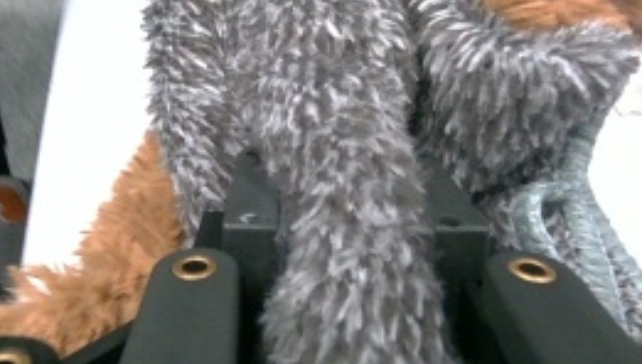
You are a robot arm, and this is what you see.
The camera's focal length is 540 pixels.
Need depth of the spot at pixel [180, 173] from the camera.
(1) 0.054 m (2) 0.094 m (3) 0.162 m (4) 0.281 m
2
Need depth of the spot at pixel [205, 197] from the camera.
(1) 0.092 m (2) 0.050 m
1
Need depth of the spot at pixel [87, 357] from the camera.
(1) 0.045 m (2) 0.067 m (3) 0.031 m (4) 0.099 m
2
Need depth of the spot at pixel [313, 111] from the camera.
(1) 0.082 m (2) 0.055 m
1
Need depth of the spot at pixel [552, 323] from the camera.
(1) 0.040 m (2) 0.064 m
2
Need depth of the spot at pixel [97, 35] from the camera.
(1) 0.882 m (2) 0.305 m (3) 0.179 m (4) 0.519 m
2
